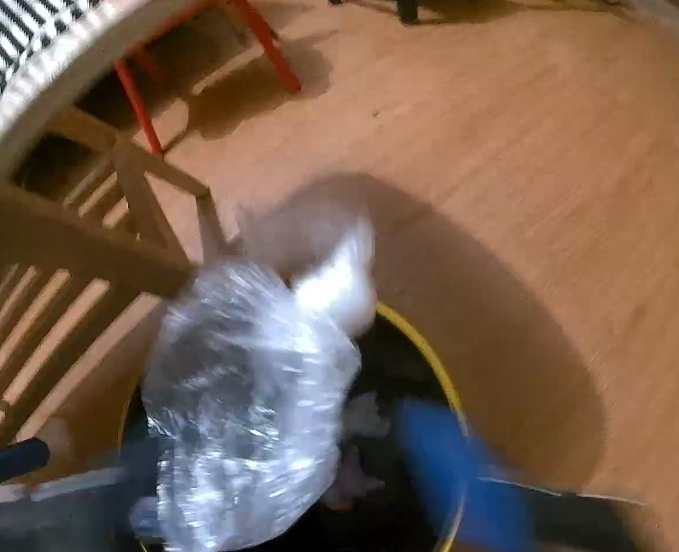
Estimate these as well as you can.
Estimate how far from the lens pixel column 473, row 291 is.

49.8 cm

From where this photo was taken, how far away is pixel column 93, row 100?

92.5 cm

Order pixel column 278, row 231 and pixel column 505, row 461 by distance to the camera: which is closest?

Pixel column 505, row 461

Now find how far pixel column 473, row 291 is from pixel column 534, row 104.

47.9 cm

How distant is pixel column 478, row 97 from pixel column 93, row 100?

119.4 cm

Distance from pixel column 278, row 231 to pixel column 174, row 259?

30.4 cm

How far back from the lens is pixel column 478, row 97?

66.3 cm

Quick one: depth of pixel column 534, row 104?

62.8 cm

